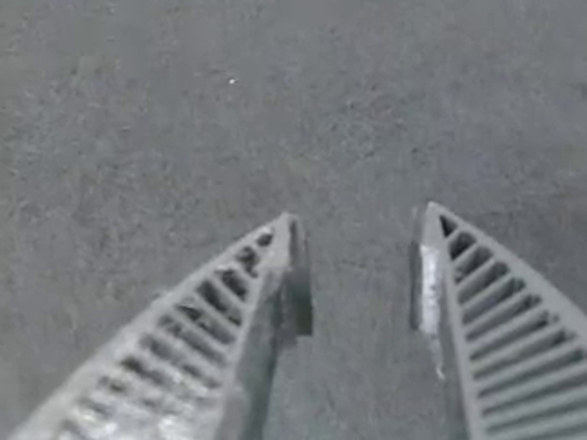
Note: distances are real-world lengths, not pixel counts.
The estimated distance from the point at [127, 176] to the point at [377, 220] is 69 mm.
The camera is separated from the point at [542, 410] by 93 mm.
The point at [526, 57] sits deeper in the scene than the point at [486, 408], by 131 mm.
